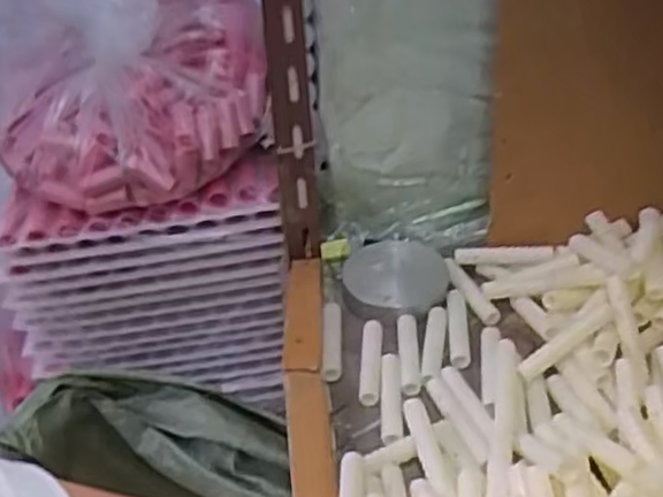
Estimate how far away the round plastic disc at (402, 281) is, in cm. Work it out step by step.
Opposite edges: (341, 278), (449, 278)
Actual size ≈ 9.3 cm
Size in the image = 449 - 341 = 108 px
Focal length ≈ 800 px
Distance = focal length · actual size / size in the image = 800 · 9.3 / 108 = 68.9 cm
